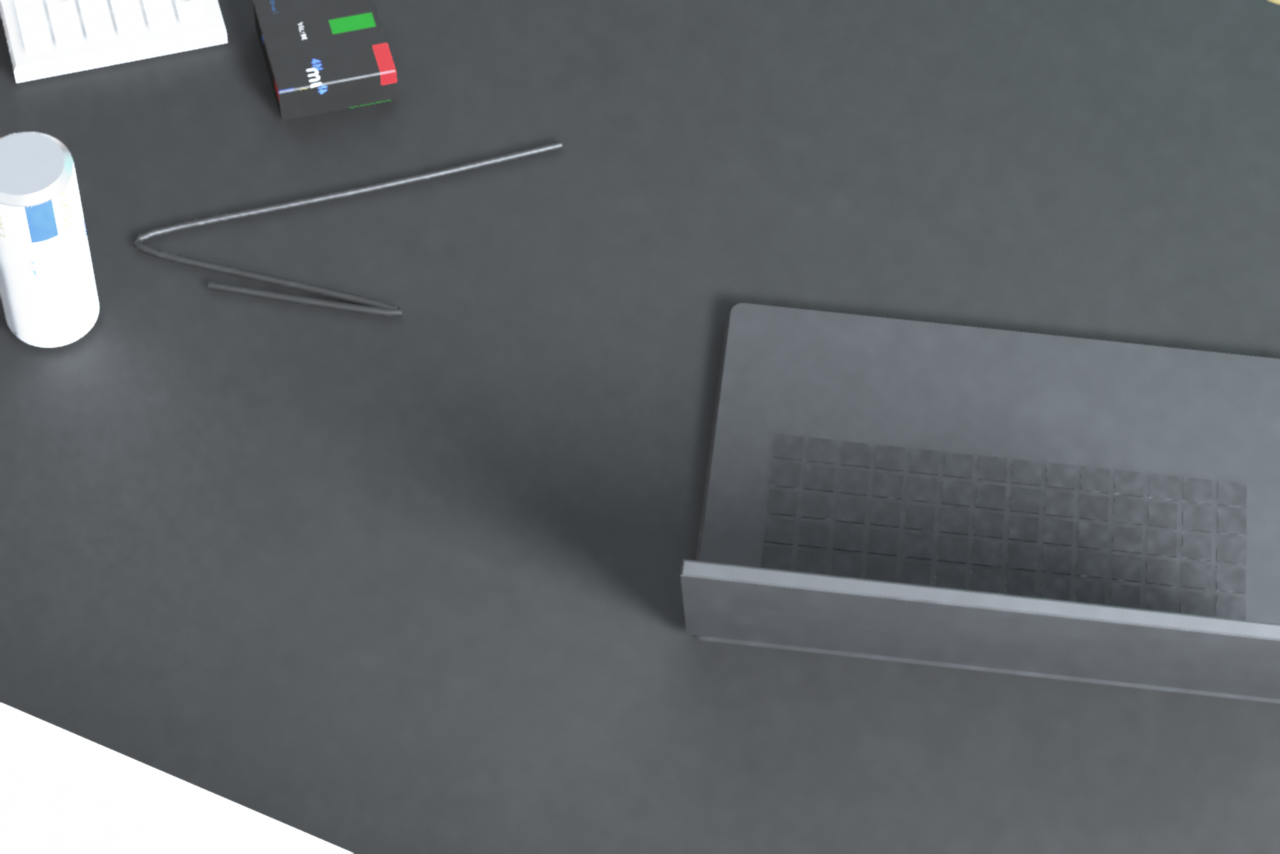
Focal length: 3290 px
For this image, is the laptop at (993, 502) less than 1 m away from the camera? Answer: No
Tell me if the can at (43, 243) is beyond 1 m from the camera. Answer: Yes
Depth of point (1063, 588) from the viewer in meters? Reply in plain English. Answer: Estimated at 1.79 m.
